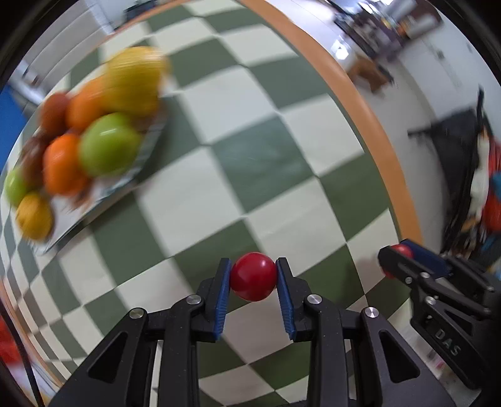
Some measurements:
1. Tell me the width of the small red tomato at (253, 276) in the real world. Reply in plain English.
Somewhere near 2.8 centimeters.
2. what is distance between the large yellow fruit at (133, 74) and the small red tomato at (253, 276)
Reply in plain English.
Approximately 16.4 centimeters.
